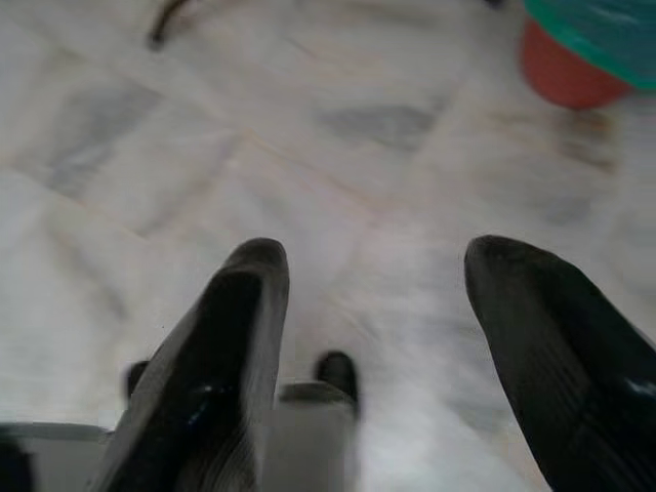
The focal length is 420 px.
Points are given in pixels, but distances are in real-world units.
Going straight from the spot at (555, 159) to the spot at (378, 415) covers 565mm.
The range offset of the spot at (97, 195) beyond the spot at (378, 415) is 183mm.
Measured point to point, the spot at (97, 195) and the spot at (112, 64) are 277mm apart.
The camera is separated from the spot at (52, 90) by 819mm.
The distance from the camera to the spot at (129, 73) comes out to 813mm.
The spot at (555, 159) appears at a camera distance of 763mm.
